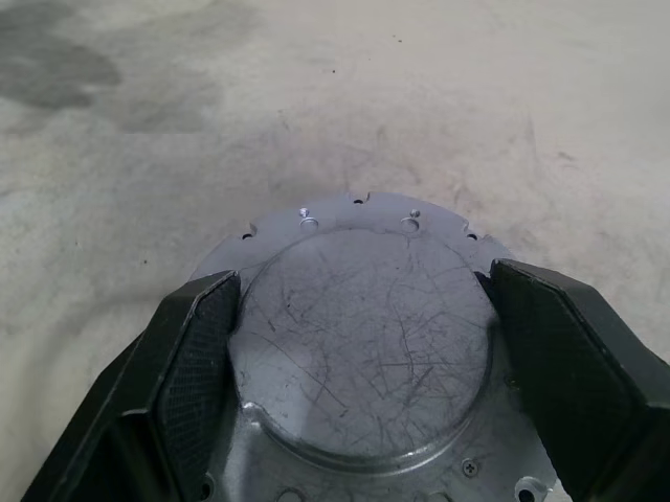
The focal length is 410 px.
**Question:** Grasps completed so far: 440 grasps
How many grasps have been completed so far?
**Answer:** 440 grasps

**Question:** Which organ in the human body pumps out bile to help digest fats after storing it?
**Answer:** The gallbladder

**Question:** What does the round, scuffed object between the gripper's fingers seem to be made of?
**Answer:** Metal

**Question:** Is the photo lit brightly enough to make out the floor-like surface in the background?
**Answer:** Yes, the light is bright enough to see the pale surface and its stains.

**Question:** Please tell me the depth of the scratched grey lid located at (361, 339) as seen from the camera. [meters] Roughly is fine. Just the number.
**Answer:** 0.09

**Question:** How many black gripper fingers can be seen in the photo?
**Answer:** There are two black gripper fingers.

